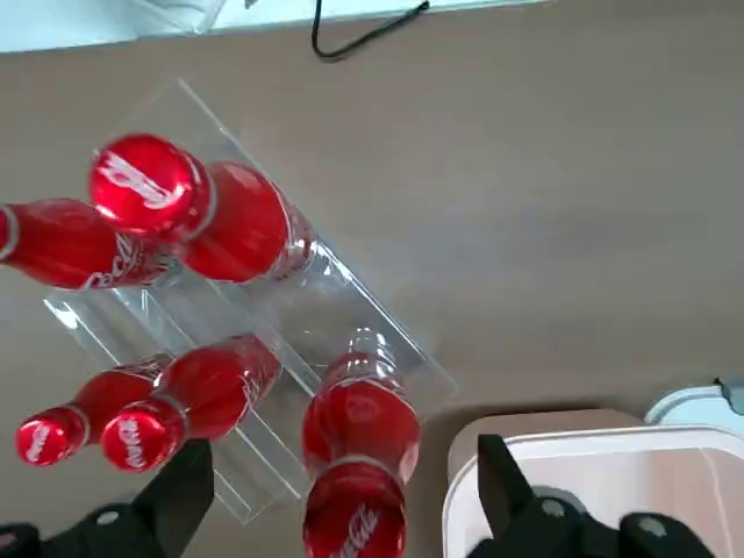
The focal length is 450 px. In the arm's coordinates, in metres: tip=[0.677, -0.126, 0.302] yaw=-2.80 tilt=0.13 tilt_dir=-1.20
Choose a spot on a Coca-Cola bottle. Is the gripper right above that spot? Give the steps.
Coca-Cola bottle: at (205, 392)
Spot straight below the gripper: (348, 438)
Offset right in the image ≈ -0.074 m
Offset up in the image ≈ 0.002 m
Image right, in the arm's axes = (cos(yaw), sin(yaw)) = (cos(-2.80), sin(-2.80)) = (-0.942, -0.335)
Image up, in the arm's axes = (-sin(yaw), cos(yaw)) = (0.335, -0.942)
Move = offset right × image right + offset up × image up = -0.074 × (-0.942, -0.335) + 0.002 × (0.335, -0.942) = (0.070, 0.023) m
Target = tip + move = (0.677, -0.126) + (0.070, 0.023) = (0.747, -0.103) m
Length of the move = √(0.070² + 0.023²) = 0.074 m
Lined up (within 0.02 m)? 0.074 ≥ 0.02, so no
